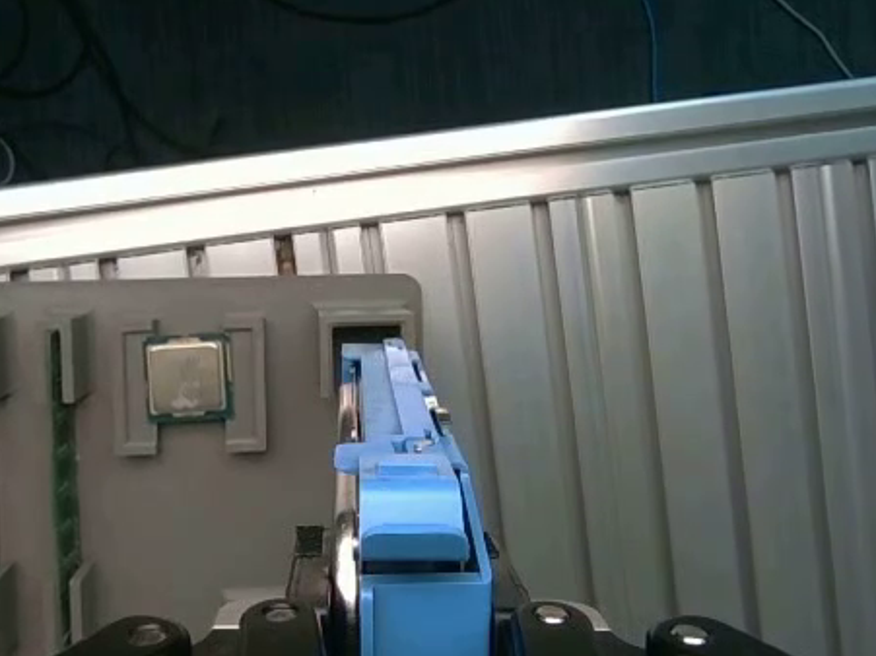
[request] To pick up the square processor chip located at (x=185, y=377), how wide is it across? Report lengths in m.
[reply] About 0.035 m across.
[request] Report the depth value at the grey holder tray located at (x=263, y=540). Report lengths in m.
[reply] Approximately 0.344 m.
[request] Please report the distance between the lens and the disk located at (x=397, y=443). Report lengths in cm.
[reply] Its depth is about 14.7 cm.
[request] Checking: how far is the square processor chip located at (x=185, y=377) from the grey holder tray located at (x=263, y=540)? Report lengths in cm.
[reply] I'd say 8.3 cm.
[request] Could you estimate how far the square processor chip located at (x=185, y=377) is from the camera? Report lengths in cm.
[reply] Estimated at 33.0 cm.
